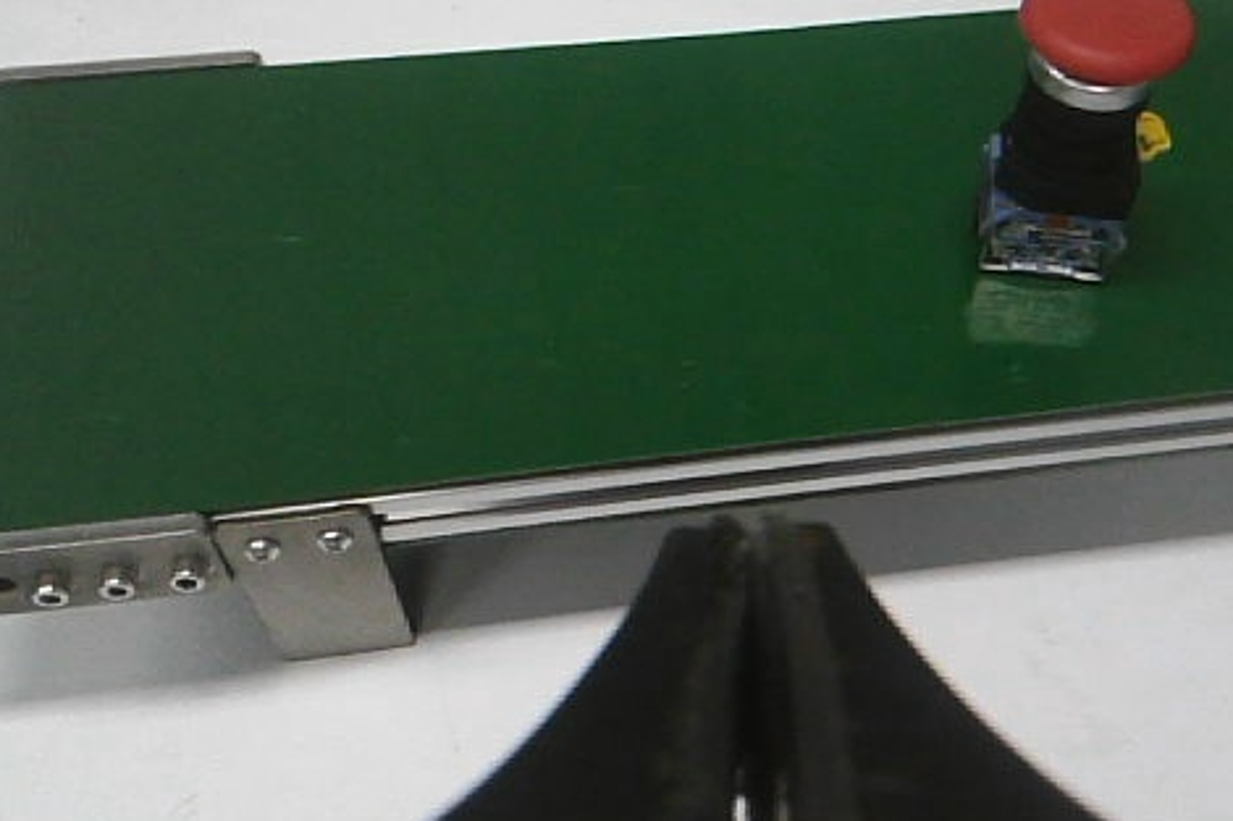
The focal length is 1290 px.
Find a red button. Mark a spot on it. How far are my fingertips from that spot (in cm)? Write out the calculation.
Where the fingertips would meet: pixel (742, 689), depth: about 11.6 cm
Red button: pixel (1103, 22), depth: about 29.5 cm
Forward = object depth - fingertip depth = 29.5 - 11.6 = 17.9 cm
Right of the fingertips: about 8.1 cm
Down from the fingertips: about -10.1 cm
Distance = sqrt(forward^2 + right^2 + down^2) = sqrt(17.9^2 + 8.1^2 + (-10.1)^2) = 22.1 cm
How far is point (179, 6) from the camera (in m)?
0.501
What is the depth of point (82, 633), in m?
0.345
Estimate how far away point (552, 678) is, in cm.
34.3
